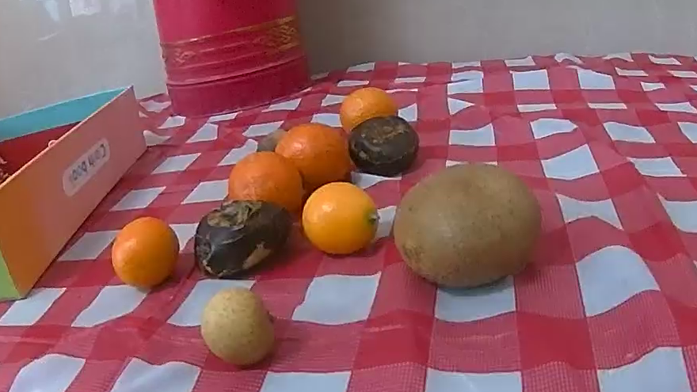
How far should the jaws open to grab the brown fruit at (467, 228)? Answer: 56 mm
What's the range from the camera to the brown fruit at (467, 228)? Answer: 210 mm
